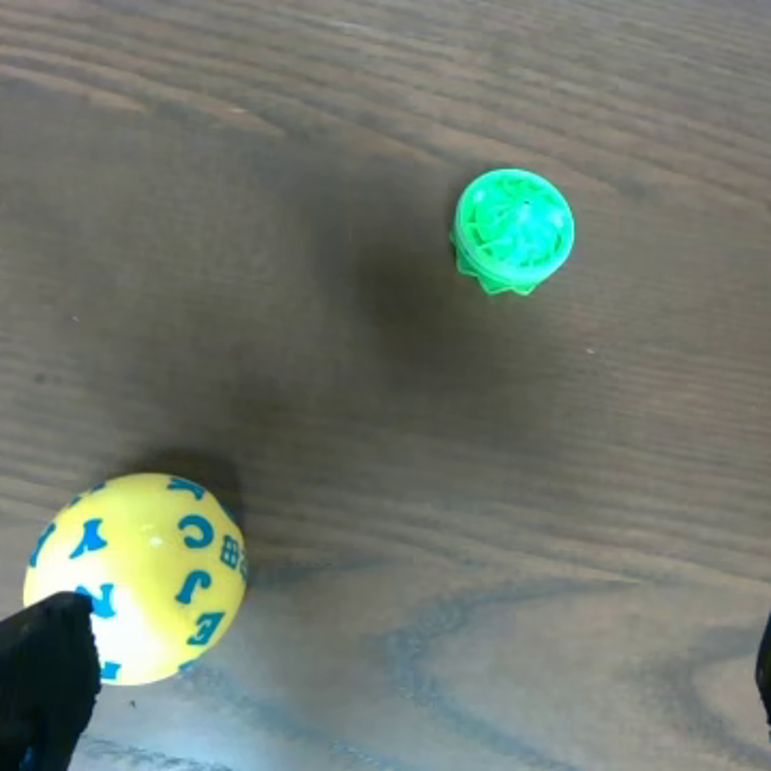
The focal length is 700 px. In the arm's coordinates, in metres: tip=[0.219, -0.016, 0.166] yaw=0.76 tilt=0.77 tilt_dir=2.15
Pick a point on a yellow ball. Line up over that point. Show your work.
Yellow ball: at (140, 547)
Where the gripper would land: (333, 613)
Error right in the image ≈ -0.060 m
Error up in the image ≈ 0.018 m
Image right, in the arm's axes = (cos(yaw), sin(yaw)) = (cos(0.76), sin(0.76)) = (0.725, 0.689)
Image up, in the arm's axes = (-sin(yaw), cos(yaw)) = (-0.689, 0.725)
Move = error right × image right + error up × image up = -0.060 × (0.725, 0.689) + 0.018 × (-0.689, 0.725) = (-0.056, -0.028) m
Target = tip + move = (0.219, -0.016) + (-0.056, -0.028) = (0.163, -0.044) m
Distance to move = √((-0.056)² + (-0.028)²) = 0.063 m
Lined up before the move (within 0.02 m)? 0.063 ≥ 0.02, so no
